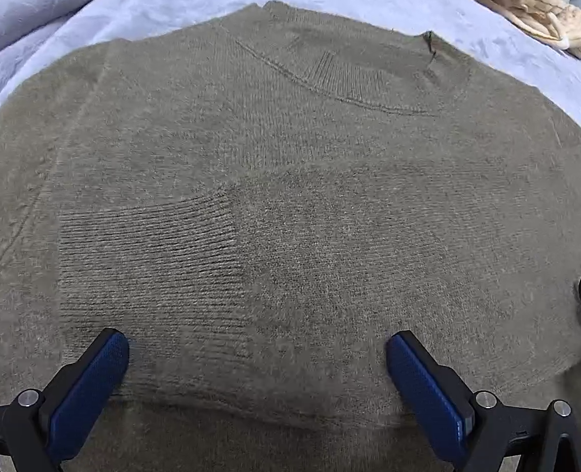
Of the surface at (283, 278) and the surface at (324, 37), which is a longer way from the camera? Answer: surface at (324, 37)
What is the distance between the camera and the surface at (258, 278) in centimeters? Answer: 11.3
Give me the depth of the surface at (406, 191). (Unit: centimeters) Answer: 13.9
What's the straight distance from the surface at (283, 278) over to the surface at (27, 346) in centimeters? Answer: 10.7
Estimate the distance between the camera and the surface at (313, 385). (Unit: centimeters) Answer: 10.1
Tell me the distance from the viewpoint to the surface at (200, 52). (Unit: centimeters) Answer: 15.3
